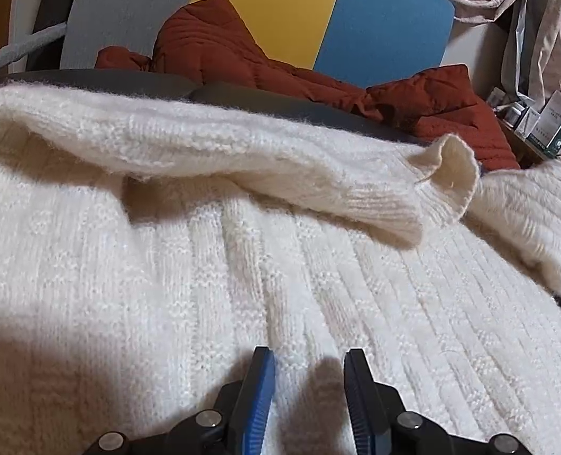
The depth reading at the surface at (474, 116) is 60.0 centimetres.
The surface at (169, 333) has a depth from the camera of 11.2 centimetres.
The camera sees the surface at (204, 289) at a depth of 13.3 centimetres.
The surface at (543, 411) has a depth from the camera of 12.2 centimetres.
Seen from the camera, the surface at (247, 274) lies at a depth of 14.1 centimetres.
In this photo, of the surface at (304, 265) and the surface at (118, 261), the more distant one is the surface at (304, 265).
